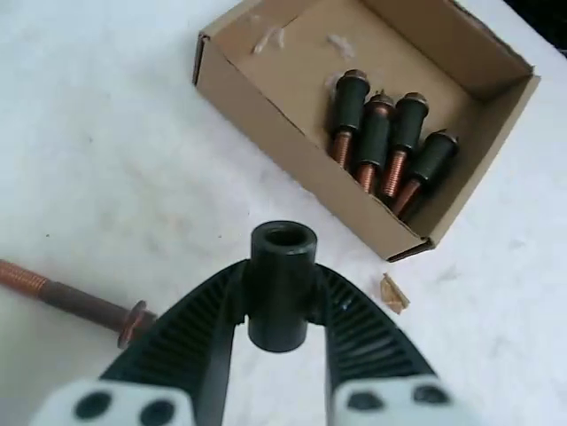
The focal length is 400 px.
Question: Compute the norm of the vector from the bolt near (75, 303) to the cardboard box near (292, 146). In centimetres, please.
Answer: approximately 13.2 centimetres

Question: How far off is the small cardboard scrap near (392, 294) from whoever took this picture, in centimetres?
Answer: approximately 22.7 centimetres

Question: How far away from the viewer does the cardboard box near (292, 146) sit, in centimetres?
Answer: approximately 22.4 centimetres

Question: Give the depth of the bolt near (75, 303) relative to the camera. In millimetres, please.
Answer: approximately 175 millimetres

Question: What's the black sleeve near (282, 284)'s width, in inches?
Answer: approximately 0.8 inches

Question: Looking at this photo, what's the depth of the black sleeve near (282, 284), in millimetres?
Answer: approximately 118 millimetres

